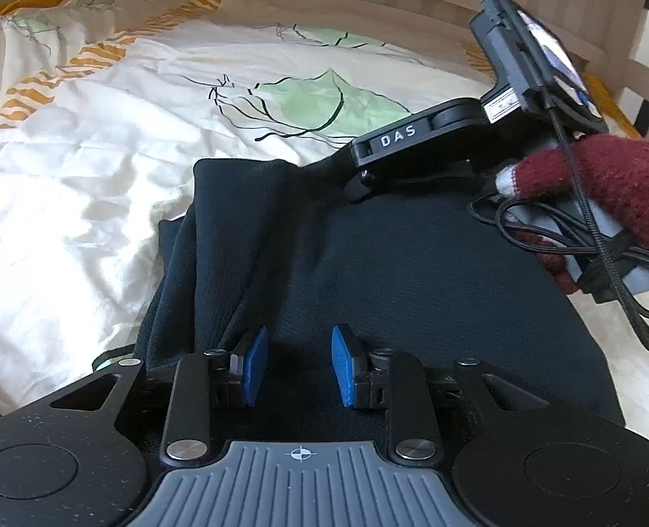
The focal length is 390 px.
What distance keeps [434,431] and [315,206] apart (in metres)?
0.143

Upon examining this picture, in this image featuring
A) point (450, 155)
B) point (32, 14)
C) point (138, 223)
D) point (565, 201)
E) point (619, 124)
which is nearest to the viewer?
point (565, 201)

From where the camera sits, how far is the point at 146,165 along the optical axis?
280 mm

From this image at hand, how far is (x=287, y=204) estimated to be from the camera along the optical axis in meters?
0.186

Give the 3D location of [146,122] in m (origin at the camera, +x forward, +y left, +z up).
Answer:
(0.331, 0.172, 0.136)

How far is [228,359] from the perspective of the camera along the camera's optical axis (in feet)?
0.338

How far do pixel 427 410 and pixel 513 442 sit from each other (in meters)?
0.020

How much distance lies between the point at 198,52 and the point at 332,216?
0.519m

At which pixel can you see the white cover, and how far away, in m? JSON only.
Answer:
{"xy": [44, 190], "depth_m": 0.227}

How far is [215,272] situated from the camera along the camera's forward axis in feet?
0.500

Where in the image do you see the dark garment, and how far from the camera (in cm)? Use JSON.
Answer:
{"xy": [408, 275], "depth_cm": 17.2}

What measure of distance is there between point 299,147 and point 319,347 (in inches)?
10.03

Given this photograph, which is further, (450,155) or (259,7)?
(259,7)

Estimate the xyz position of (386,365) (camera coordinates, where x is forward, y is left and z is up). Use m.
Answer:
(0.098, -0.016, -0.027)

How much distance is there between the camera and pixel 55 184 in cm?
23.3

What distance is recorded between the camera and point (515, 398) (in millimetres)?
81

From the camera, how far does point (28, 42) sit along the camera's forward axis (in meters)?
0.419

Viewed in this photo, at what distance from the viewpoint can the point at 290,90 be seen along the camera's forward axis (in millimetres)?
495

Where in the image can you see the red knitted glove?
(641, 201)

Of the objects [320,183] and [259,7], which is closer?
[320,183]
